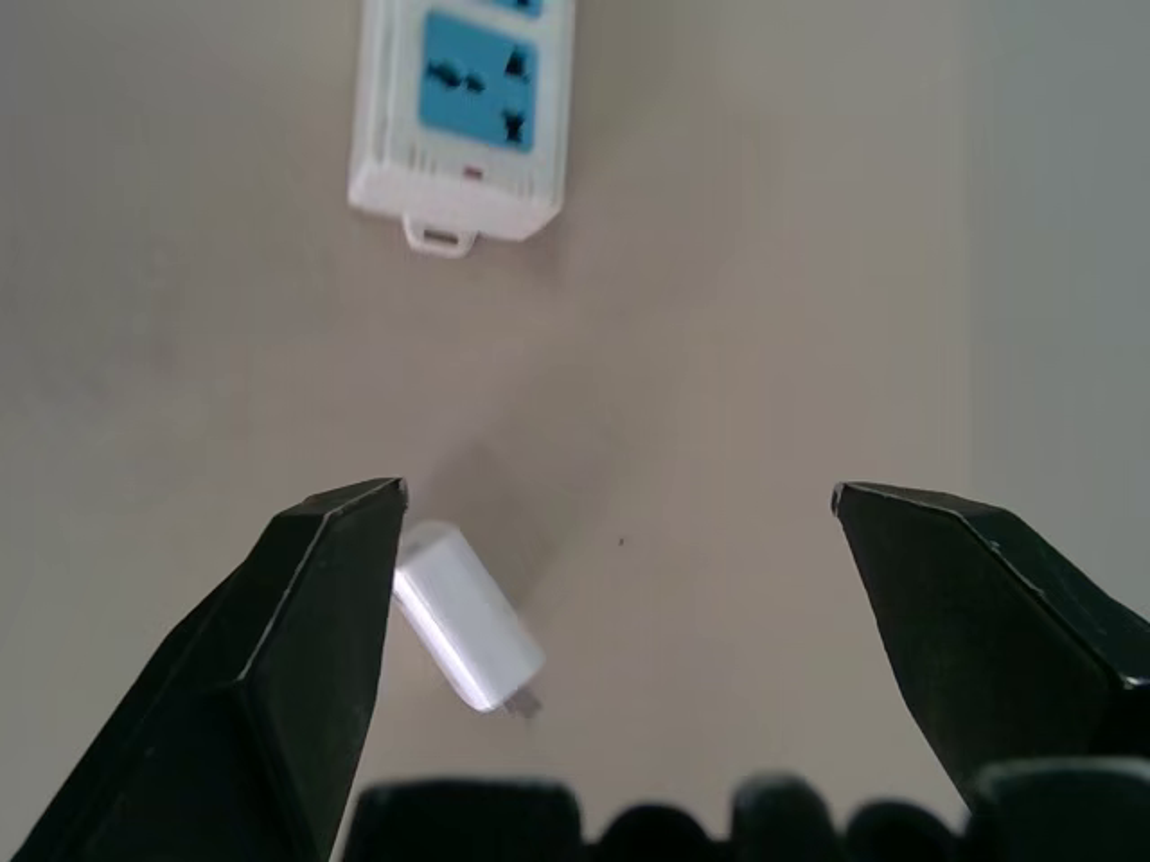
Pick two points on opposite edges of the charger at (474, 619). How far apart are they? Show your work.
True span ≈ 2.4 cm
Edge pixels: (427, 651), (506, 598)
Apparent span = √((506 − 427)² + (651 − 598)²) = 95 px
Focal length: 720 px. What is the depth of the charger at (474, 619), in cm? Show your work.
Distance from the camera = focal length × true span ÷ apparent span = 720 × 2.4 ÷ 95 = 18.2 cm
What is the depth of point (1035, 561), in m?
0.07
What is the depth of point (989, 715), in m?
0.07
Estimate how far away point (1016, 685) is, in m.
0.07
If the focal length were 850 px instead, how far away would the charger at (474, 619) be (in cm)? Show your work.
Distance from the camera = focal length × true span ÷ apparent span = 850 × 2.4 ÷ 95 = 21.5 cm
